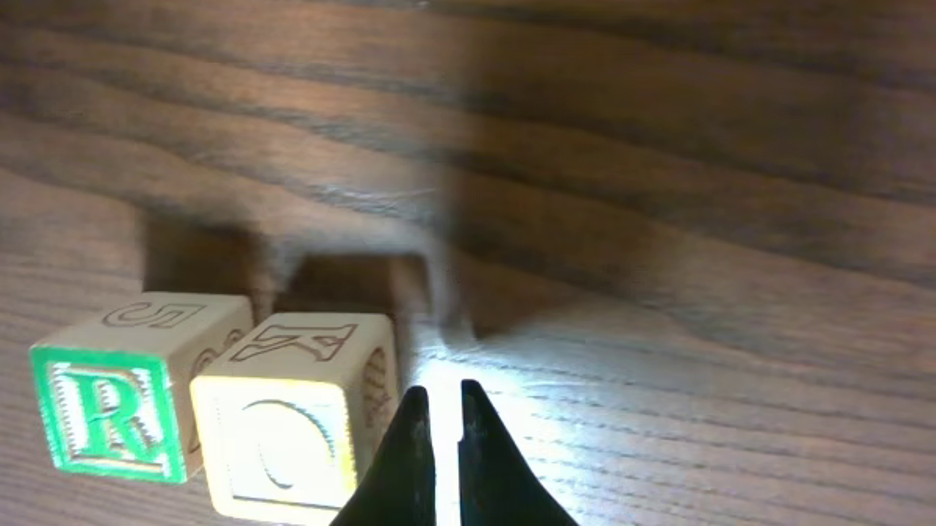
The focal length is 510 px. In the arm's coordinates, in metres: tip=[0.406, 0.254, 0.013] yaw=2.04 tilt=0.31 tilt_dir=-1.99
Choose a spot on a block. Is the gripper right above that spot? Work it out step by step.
Block: pixel (116, 367)
Going straight down, the gripper lands at: (446, 382)
Offset right in the image: about -0.057 m
Offset up in the image: about 0.012 m
Image right, in the arm's axes = (cos(yaw), sin(yaw)) = (cos(2.04), sin(2.04)) = (-0.452, 0.892)
Image up, in the arm's axes = (-sin(yaw), cos(yaw)) = (-0.892, -0.452)
Move = offset right * image right + offset up * image up = -0.057 * (-0.452, 0.892) + 0.012 * (-0.892, -0.452) = (0.015, -0.056) m
New position = tip + move = (0.406, 0.254) + (0.015, -0.056) = (0.421, 0.198) m
Length of the move = sqrt(0.015^2 + (-0.056)^2) = 0.058 m
Lined up (within 0.02 m)? 0.058 >= 0.02, so no
